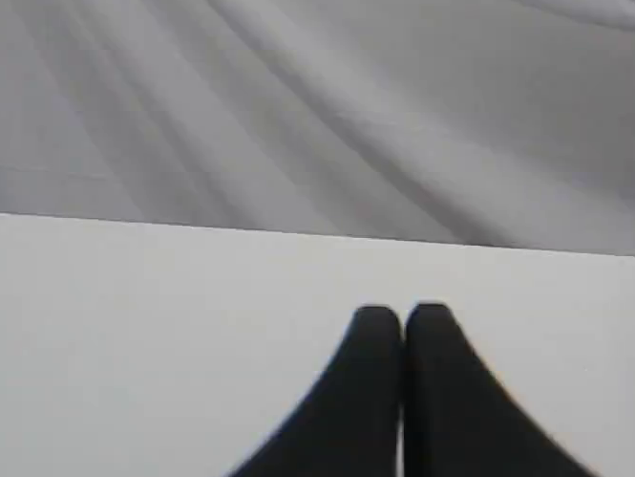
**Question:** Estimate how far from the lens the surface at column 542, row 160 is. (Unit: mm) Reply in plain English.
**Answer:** It's about 1115 mm away.

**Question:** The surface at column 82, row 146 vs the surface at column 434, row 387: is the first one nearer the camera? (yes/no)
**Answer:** No

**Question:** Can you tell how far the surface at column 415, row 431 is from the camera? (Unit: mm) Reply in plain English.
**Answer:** The camera is 96 mm from the surface at column 415, row 431.

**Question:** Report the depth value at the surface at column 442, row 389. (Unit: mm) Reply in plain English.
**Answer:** I'd estimate 92 mm.

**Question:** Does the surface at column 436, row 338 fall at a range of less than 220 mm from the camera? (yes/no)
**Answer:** Yes

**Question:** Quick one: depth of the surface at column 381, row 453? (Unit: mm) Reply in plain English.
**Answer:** Looks like 80 mm.

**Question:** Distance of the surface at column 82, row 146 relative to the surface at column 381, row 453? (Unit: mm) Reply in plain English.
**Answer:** My estimate is 1170 mm.

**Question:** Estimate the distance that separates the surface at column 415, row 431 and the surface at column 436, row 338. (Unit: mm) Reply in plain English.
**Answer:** Roughly 14 mm.

